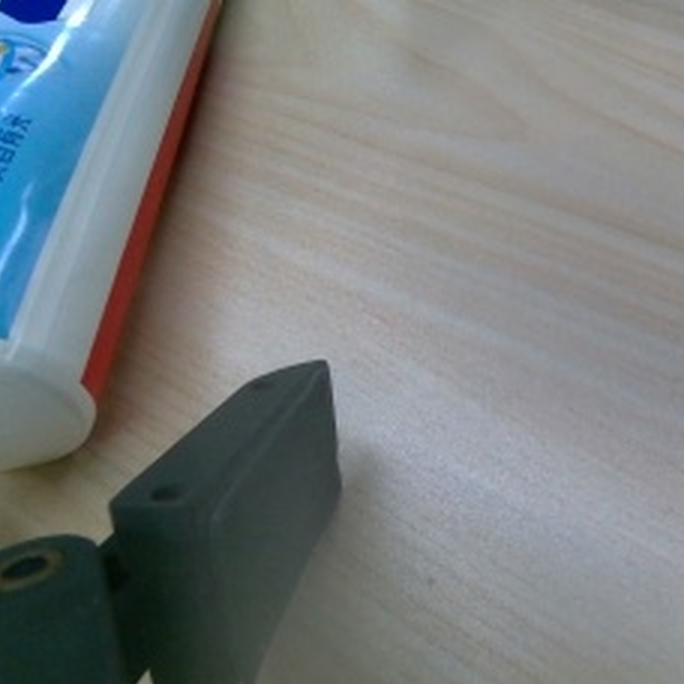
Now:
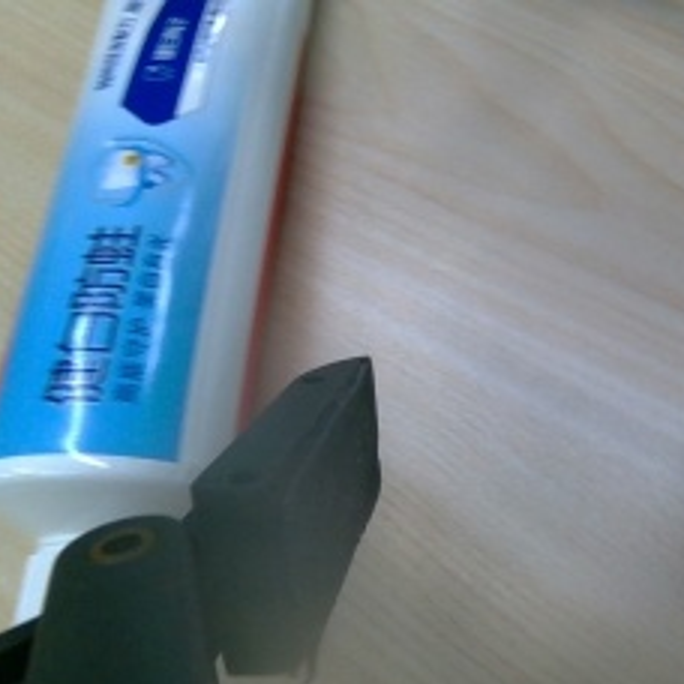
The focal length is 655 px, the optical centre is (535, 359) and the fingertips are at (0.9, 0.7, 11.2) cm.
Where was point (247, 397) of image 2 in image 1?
[116, 313]
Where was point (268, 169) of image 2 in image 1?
[164, 91]
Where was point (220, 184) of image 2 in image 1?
[101, 89]
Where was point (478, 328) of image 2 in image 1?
[396, 253]
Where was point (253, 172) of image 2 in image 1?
[144, 85]
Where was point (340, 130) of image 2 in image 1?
[254, 81]
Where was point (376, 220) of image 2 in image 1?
[288, 158]
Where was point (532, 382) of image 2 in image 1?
[466, 307]
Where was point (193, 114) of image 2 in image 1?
[78, 20]
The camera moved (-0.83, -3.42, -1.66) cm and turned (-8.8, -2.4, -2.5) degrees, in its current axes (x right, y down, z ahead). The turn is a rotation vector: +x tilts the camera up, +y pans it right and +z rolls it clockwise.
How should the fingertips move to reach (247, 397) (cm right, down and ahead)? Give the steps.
Match in image 1: (116, 313)
Lens distortion: small
Without the rotation = (116, 313) rotated by (8.8, 2.4, 2.5) degrees = (149, 195)
Parallax in y = 195 − 397 = -202 px
Pixels from centre = 195 − 359 = -164 px
Depth = (focal length × move down − pixels from centre × move ahead) ÷ parallax = (655 × (-3.42) − (-164) × (-1.66)) ÷ (-202) = (-2240.1 − 272.24) ÷ (-202) = -2512.34 ÷ (-202) = 12.4 cm
Right of the camera = (x − centre x) × depth ÷ focal length = (247 − 535) × 12.4 ÷ 655 = -5.5 cm
Down from the camera = (y − centre y) × depth ÷ focal length = (397 − 359) × 12.4 ÷ 655 = 0.7 cm
From the fingertips = (right, down, depth) − fingertips = (-5.5, 0.7, 12.4) − (0.9, 0.7, 11.2) = (-6.4, 0.0, 1.2) cm
Between the fingers? no
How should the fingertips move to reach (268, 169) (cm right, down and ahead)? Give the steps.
Match in image 1: (164, 91)
Lens distortion: small
Without the rotation = (164, 91) rotated by (8.8, 2.4, 2.5) degrees = (186, -44)
Parallax in y = -44 − 169 = -213 px
Pixels from centre = -44 − 359 = -403 px
Depth = (focal length × move down − pixels from centre × move ahead) ÷ parallax = (655 × (-3.42) − (-403) × (-1.66)) ÷ (-213) = (-2240.1 − 668.98) ÷ (-213) = -2909.08 ÷ (-213) = 13.7 cm
Right of the camera = (x − centre x) × depth ÷ focal length = (268 − 535) × 13.7 ÷ 655 = -5.6 cm
Down from the camera = (y − centre y) × depth ÷ focal length = (169 − 359) × 13.7 ÷ 655 = -4.0 cm
From the fingertips = (right, down, depth) − fingertips = (-5.6, -4.0, 13.7) − (0.9, 0.7, 11.2) = (-6.5, -4.7, 2.5) cm
Between the fingers? no
